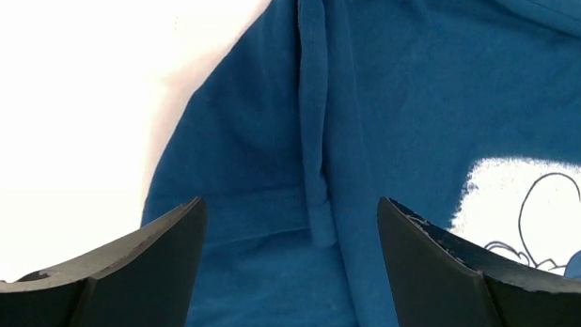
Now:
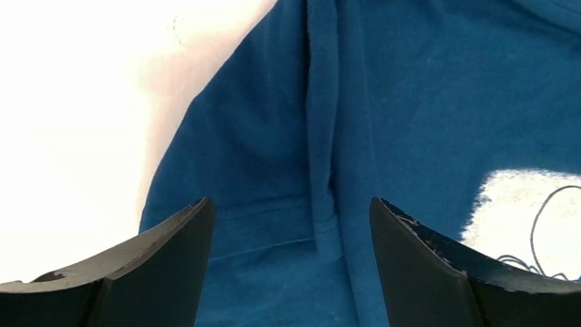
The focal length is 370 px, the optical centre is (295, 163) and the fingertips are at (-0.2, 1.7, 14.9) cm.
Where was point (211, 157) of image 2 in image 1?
[211, 147]
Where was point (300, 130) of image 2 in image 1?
[293, 121]
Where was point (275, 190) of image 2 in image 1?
[271, 180]
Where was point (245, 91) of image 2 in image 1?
[242, 85]
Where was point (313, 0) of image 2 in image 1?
out of view
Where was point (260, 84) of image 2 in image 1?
[256, 78]
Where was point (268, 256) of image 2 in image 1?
[265, 244]
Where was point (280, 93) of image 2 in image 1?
[274, 86]
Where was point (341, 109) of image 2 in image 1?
[331, 100]
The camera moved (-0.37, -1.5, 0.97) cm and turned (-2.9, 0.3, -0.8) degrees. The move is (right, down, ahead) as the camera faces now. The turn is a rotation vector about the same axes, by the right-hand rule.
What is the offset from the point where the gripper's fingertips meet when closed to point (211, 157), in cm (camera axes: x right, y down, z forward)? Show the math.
In image 1: (211, 147)
Lens distortion: small
Without the rotation = (211, 147) rotated by (2.9, -0.3, 0.8) degrees = (209, 127)
Disparity in y = 127 − 157 = -30 px
Pixels from centre = 127 − 163 = -36 px
Depth = (focal length × move down − pixels from centre × move ahead) ÷ disparity = (370 × (-1.5) − (-36) × 0.97) ÷ (-30) = (-555 − (-34.92)) ÷ (-30) = -520.08 ÷ (-30) = 17.3 cm
Right of the camera = (x − centre x) × depth ÷ focal length = (211 − 295) × 17.3 ÷ 370 = -3.9 cm
Down from the camera = (y − centre y) × depth ÷ focal length = (157 − 163) × 17.3 ÷ 370 = -0.3 cm
Offset = (right, down, depth) − fingertips = (-3.9, -0.3, 17.3) − (-0.2, 1.7, 14.9) = (-3.7, -2.0, 2.4) cm
Would the fingertips close on that exact spot? no
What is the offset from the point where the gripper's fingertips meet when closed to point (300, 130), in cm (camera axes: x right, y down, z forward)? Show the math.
In image 1: (293, 121)
Lens distortion: small
Without the rotation = (293, 121) rotated by (2.9, -0.3, 0.8) degrees = (292, 102)
Disparity in y = 102 − 130 = -28 px
Pixels from centre = 102 − 163 = -61 px
Depth = (focal length × move down − pixels from centre × move ahead) ÷ disparity = (370 × (-1.5) − (-61) × 0.97) ÷ (-28) = (-555 − (-59.17)) ÷ (-28) = -495.83 ÷ (-28) = 17.7 cm
Right of the camera = (x − centre x) × depth ÷ focal length = (300 − 295) × 17.7 ÷ 370 = 0.2 cm
Down from the camera = (y − centre y) × depth ÷ focal length = (130 − 163) × 17.7 ÷ 370 = -1.6 cm
Offset = (right, down, depth) − fingertips = (0.2, -1.6, 17.7) − (-0.2, 1.7, 14.9) = (0.4, -3.3, 2.8) cm
Would the fingertips close on that exact spot? no
